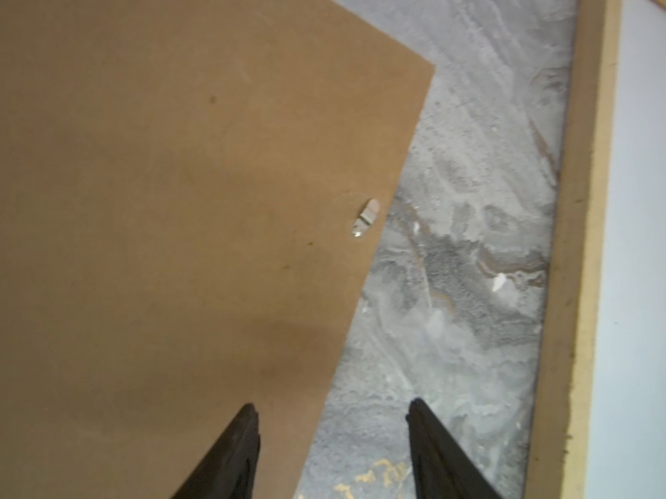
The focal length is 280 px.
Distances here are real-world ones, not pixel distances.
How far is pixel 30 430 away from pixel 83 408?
0.063 ft

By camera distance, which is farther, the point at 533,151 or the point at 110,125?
the point at 533,151

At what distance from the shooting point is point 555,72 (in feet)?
0.682

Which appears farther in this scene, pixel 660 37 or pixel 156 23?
pixel 660 37

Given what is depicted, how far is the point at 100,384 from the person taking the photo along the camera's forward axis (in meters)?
0.119

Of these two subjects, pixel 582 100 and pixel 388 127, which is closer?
pixel 388 127

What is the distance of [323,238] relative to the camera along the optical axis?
15.0 cm

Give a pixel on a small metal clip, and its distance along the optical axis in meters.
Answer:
(366, 218), 0.156 meters

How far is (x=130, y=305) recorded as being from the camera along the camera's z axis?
12.6 centimetres

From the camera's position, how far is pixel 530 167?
0.626 feet

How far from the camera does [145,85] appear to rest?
0.140m

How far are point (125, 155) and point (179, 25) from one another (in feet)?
0.231

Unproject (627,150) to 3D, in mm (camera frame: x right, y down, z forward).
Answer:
(224, -70, 215)

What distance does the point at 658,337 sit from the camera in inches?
7.74

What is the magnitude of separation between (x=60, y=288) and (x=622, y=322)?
32.6 cm

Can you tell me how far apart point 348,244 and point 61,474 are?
0.506ft

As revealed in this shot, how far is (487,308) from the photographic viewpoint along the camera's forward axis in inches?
6.63

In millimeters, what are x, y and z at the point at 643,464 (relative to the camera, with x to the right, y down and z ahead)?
(203, 131, 179)
